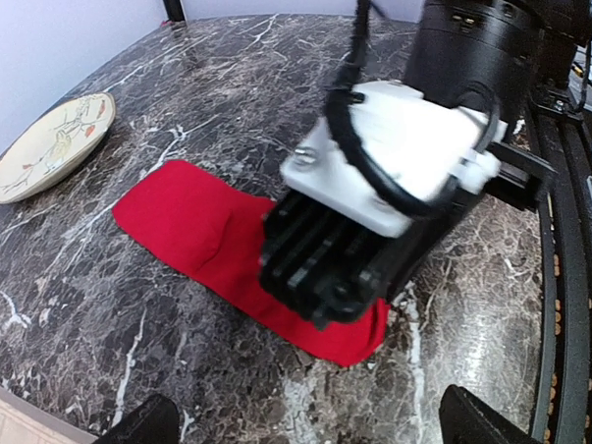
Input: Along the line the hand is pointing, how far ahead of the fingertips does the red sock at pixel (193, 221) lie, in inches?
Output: roughly 6.4 inches
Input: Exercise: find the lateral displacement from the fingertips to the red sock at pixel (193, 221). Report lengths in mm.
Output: 82 millimeters left
